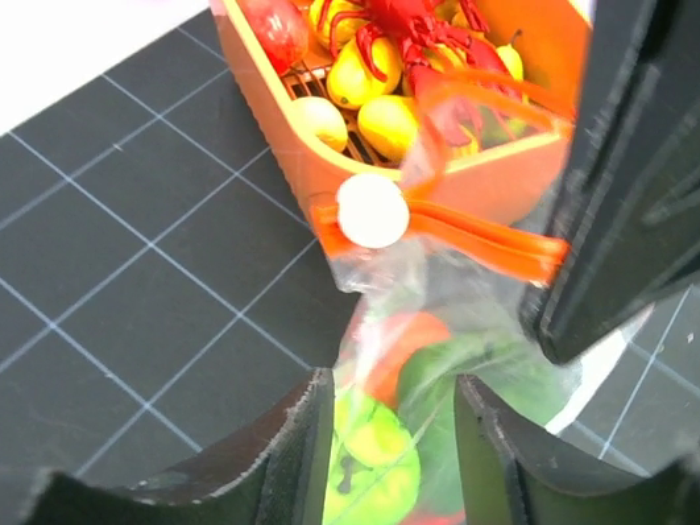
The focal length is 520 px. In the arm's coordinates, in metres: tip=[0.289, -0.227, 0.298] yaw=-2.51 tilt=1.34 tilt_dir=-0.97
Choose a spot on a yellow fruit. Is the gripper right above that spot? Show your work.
Yellow fruit: pixel (352, 85)
Spot straight below the gripper: (347, 505)
Error right in the image ≈ -0.016 m
Error up in the image ≈ 0.370 m
Image right, in the arm's axes = (cos(yaw), sin(yaw)) = (cos(-2.51), sin(-2.51)) = (-0.807, -0.590)
Image up, in the arm's axes = (-sin(yaw), cos(yaw)) = (0.590, -0.807)
Move = error right × image right + error up × image up = -0.016 × (-0.807, -0.590) + 0.370 × (0.590, -0.807) = (0.231, -0.289) m
New position = tip + move = (0.289, -0.227) + (0.231, -0.289) = (0.520, -0.516) m
Distance to move = √(0.231² + (-0.289)²) = 0.370 m
Lined up (within 0.02 m)? 0.370 ≥ 0.02, so no
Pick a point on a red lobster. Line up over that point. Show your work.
Red lobster: pixel (410, 23)
Spot straight below the gripper: (347, 505)
Error right in the image ≈ 0.032 m
Error up in the image ≈ 0.394 m
Image right, in the arm's axes = (cos(yaw), sin(yaw)) = (cos(-2.51), sin(-2.51)) = (-0.807, -0.590)
Image up, in the arm's axes = (-sin(yaw), cos(yaw)) = (0.590, -0.807)
Move = error right × image right + error up × image up = 0.032 × (-0.807, -0.590) + 0.394 × (0.590, -0.807) = (0.207, -0.337) m
New position = tip + move = (0.289, -0.227) + (0.207, -0.337) = (0.496, -0.564) m
Distance to move = √(0.207² + (-0.337)²) = 0.395 m
Lined up already (within 0.02 m)? 0.395 ≥ 0.02, so no
